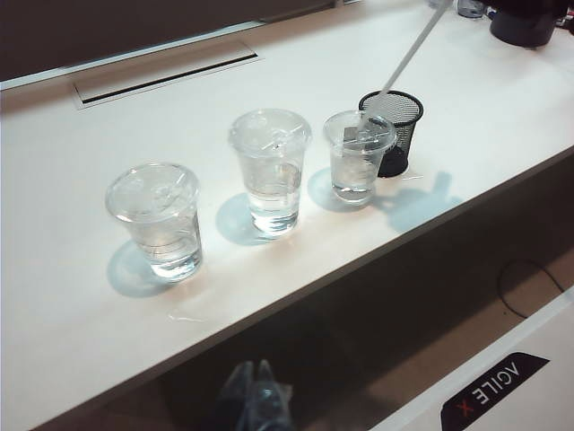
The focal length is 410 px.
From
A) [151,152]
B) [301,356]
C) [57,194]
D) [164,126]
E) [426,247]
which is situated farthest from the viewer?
[426,247]

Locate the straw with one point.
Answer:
(409, 54)

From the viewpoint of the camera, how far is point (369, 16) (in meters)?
1.058

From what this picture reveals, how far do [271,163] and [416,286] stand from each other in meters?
1.034

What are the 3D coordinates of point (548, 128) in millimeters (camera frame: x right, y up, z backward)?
(446, 154, -719)

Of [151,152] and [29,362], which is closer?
[29,362]

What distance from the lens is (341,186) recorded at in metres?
0.576

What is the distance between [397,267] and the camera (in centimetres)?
140.2

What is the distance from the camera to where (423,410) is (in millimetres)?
401

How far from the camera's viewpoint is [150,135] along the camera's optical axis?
2.342 ft

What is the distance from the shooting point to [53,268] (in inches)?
20.42

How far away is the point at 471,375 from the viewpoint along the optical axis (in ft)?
1.398

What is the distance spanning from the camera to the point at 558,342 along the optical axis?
0.447 m

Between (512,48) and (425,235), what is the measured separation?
0.726 metres

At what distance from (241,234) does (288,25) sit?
0.689 metres

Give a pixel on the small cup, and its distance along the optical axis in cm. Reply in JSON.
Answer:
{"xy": [359, 162], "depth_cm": 52.6}

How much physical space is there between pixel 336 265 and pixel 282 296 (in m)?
0.082

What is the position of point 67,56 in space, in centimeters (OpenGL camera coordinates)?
(-46.7, 33.0, -84.1)

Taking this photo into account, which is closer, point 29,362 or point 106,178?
point 29,362
